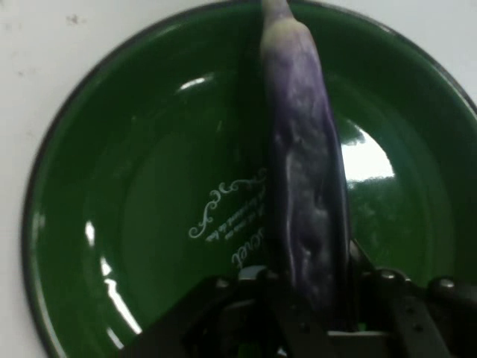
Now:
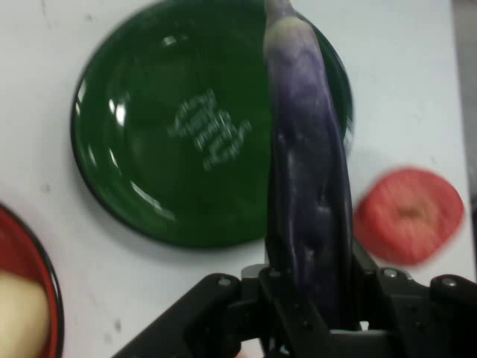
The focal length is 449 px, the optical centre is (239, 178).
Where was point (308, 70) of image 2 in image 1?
moved
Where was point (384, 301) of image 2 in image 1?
on the gripper
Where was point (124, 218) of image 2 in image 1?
out of view
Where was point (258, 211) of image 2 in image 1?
out of view
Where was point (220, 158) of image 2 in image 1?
hidden
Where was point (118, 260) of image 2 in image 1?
out of view
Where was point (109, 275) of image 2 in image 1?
out of view
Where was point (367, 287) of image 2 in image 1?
on the gripper
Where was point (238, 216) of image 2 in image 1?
out of view
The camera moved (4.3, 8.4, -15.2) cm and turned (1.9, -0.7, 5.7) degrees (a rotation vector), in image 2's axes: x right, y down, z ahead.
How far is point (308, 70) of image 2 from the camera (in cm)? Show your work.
Match in image 1: it moved, so can't triangulate
Estimated depth ≈ 16.2 cm
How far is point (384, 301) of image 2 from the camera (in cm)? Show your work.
Match in image 1: it moves with the camera, so can't triangulate
Estimated depth ≈ 12.0 cm
